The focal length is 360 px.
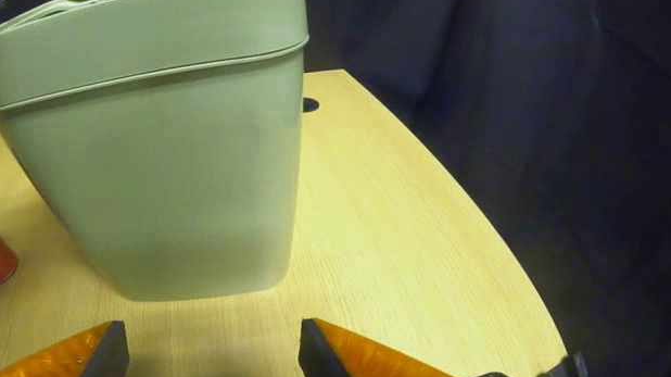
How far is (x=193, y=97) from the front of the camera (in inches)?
5.85

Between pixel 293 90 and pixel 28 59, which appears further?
pixel 293 90

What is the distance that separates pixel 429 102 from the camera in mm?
744

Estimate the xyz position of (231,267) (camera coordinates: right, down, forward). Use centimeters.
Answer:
(-7.9, 7.1, 26.0)

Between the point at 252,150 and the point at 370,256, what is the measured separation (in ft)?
0.665

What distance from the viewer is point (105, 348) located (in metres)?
0.098

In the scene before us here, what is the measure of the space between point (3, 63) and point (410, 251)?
1.208 feet

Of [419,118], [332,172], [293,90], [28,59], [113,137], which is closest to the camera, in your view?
[28,59]

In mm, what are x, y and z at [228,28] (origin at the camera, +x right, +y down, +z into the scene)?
(-41, -78, 131)

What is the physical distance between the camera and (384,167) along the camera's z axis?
1.483 ft

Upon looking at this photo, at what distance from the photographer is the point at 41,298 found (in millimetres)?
250

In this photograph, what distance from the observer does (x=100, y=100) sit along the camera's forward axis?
0.130 metres

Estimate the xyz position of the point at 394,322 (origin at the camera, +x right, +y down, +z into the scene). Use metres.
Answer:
(0.061, 0.130, 0.289)

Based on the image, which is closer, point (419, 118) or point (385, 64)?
point (385, 64)

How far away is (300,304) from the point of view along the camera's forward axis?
0.965 ft

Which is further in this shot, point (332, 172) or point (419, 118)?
point (419, 118)

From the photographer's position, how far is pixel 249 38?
0.137 meters

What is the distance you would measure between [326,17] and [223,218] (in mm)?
492

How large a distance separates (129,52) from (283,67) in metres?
0.073

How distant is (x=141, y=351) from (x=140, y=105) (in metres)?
0.237

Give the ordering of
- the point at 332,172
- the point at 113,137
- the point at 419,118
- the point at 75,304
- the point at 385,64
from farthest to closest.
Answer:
the point at 419,118 → the point at 385,64 → the point at 332,172 → the point at 75,304 → the point at 113,137

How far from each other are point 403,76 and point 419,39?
0.100 meters

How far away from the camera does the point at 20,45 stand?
0.306 ft
